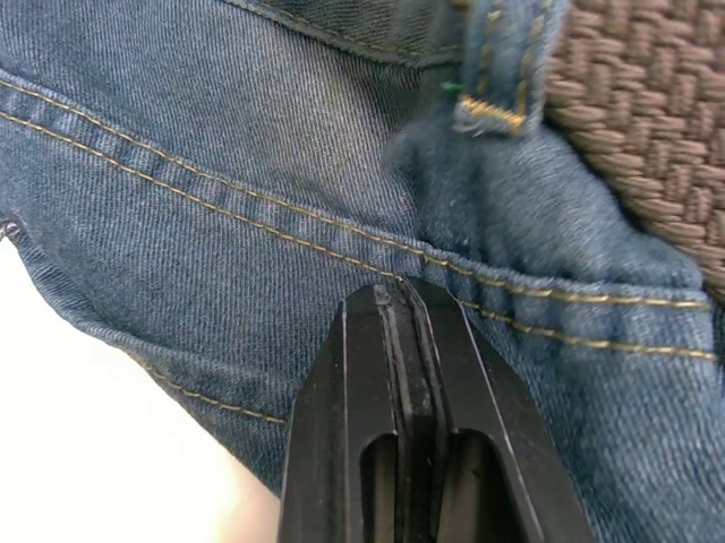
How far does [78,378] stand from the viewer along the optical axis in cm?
10.1

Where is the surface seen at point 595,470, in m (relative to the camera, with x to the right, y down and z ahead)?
(0.039, 0.033, 0.072)

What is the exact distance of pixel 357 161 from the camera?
0.097m

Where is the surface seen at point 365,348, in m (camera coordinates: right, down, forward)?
(0.001, 0.012, 0.067)

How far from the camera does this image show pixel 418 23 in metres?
0.088

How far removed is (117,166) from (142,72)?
25mm

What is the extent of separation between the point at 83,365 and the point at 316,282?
0.058m

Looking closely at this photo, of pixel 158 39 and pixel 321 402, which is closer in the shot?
pixel 321 402

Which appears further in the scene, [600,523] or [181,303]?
[181,303]

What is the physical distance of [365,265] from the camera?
0.099 m

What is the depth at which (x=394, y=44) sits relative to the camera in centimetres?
9.3

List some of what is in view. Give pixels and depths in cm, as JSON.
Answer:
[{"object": "belt", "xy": [634, 102], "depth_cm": 7.0}]

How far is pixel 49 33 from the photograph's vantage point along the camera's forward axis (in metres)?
0.113

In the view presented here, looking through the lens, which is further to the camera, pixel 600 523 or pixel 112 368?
pixel 112 368

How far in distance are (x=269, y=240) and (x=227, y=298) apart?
0.016 metres

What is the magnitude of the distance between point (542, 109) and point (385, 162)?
33 mm

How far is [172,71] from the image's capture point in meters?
0.109

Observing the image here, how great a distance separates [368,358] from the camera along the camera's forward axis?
0.215 ft
